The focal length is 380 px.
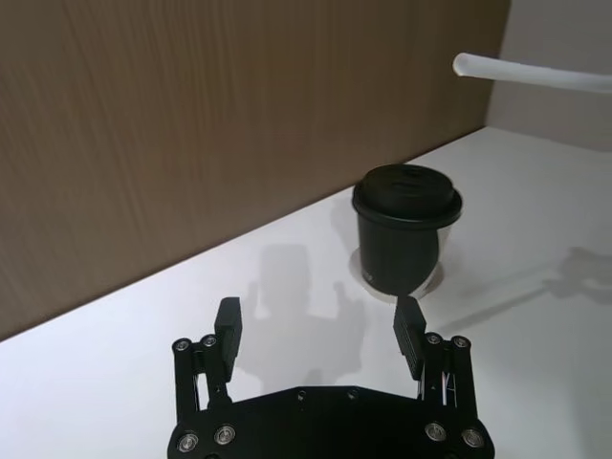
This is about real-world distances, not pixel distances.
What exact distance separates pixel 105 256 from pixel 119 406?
135 millimetres

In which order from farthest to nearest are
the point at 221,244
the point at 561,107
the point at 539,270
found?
the point at 561,107 → the point at 221,244 → the point at 539,270

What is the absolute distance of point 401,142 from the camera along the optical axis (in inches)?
20.99

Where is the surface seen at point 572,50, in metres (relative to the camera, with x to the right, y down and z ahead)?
(0.441, -0.299, 0.615)

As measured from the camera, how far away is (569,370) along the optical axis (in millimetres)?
259

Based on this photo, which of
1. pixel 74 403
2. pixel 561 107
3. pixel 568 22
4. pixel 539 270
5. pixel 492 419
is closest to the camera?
pixel 492 419

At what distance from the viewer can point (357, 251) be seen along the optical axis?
395 millimetres

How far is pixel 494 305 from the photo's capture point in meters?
0.315

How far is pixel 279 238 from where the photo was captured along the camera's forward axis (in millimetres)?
425

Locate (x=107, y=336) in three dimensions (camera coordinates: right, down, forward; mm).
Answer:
(-166, 88, 314)

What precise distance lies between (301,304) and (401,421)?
22.3 centimetres

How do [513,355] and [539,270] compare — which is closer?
[513,355]

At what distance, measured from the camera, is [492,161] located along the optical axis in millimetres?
559

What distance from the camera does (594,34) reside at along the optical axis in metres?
0.585

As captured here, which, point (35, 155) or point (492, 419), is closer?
point (492, 419)

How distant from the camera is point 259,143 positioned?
15.28 inches

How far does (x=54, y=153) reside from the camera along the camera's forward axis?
0.910 ft

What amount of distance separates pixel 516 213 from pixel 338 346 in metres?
0.280

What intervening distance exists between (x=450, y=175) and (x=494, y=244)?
0.523 ft

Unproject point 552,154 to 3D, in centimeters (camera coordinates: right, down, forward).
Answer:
(38.6, -12.0, 58.2)

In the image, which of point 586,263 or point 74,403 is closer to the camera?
point 74,403

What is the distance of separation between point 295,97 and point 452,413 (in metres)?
0.343

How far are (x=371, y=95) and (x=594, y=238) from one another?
28.7 cm
